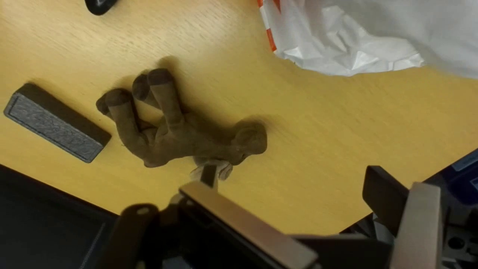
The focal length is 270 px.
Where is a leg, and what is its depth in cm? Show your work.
Location: (161, 86)
Edges: (157, 69), (175, 127)
Span in the image = √((175 − 157)² + (127 − 69)²) = 61 px
True span ≈ 7.4 cm
Depth = focal length × true span ÷ span in the image = 270 × 7.4 ÷ 61 = 32.8 cm
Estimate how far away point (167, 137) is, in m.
0.354
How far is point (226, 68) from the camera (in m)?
0.352
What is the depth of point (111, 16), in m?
0.319
